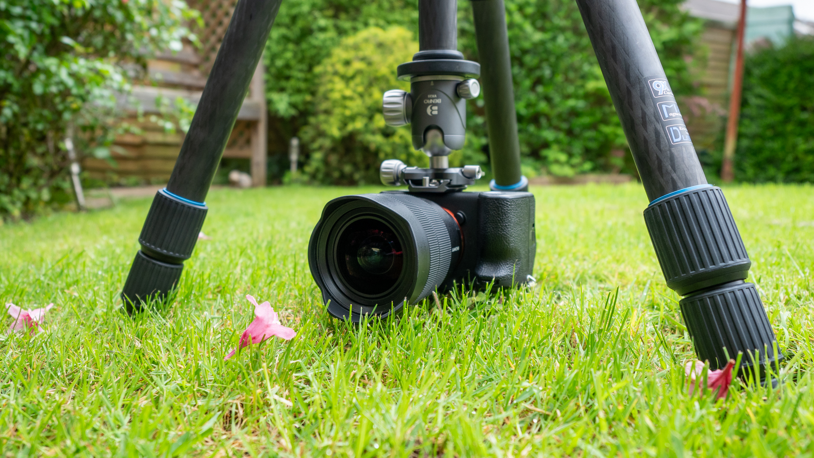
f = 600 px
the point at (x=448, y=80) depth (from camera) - 49.9 centimetres
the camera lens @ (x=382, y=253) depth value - 44.8 centimetres
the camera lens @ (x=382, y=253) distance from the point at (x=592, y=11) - 21.6 centimetres
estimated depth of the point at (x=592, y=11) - 36.2 centimetres
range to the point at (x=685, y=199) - 34.0 centimetres
